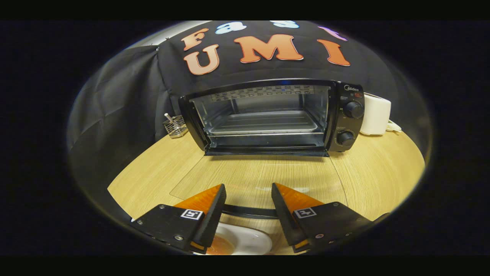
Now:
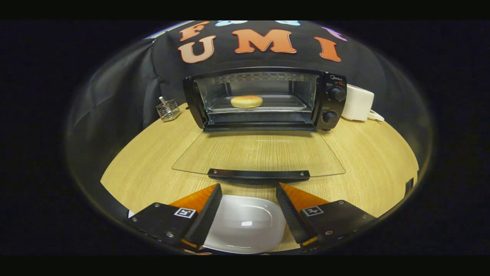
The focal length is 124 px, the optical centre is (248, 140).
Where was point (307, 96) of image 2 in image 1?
[319, 113]
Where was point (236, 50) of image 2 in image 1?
[241, 60]
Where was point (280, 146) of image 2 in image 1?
[285, 174]
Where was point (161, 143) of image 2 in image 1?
[166, 162]
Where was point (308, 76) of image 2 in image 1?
[319, 88]
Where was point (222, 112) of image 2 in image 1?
[222, 136]
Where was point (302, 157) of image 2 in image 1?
[308, 185]
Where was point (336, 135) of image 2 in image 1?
[351, 157]
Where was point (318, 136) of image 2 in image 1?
[329, 161]
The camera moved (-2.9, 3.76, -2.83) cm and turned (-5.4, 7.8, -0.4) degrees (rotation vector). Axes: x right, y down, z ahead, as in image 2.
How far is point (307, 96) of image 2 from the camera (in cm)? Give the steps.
Match in image 1: (319, 113)
Lens distortion: too large to triangulate
Depth by eye ≈ 26.9 cm
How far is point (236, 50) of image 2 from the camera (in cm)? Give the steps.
Match in image 1: (241, 60)
Lens distortion: too large to triangulate
Depth by eye ≈ 51.2 cm
